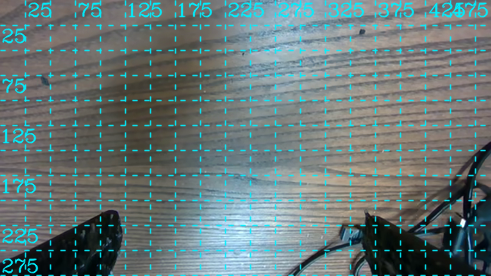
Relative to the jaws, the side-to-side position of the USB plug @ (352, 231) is 9.2 cm to the right.
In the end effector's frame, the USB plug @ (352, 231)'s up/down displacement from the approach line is 9.5 cm down.
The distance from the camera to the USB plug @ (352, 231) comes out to 21.4 cm.
